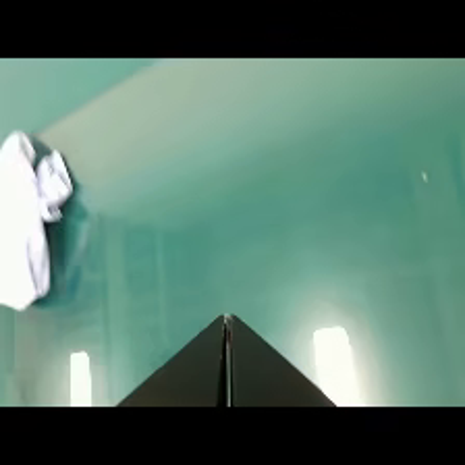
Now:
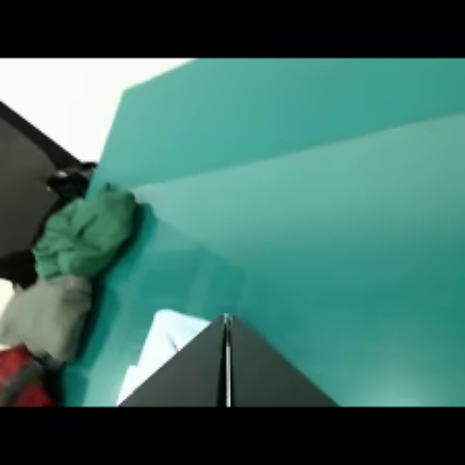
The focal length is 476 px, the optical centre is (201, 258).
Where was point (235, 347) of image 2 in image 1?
on the gripper
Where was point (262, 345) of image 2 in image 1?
on the gripper
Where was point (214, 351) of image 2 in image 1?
on the gripper
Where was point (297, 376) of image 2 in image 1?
on the gripper
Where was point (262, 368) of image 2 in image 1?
on the gripper
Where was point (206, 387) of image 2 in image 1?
on the gripper
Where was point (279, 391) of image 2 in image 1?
on the gripper
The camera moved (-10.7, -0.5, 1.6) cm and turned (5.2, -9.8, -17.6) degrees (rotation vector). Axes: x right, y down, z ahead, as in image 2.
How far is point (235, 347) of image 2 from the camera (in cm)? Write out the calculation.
In image 1: it moves with the camera, so can't triangulate
Depth by eye ≈ 14.3 cm
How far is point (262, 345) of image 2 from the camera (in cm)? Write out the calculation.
In image 1: it moves with the camera, so can't triangulate
Depth by eye ≈ 14.1 cm
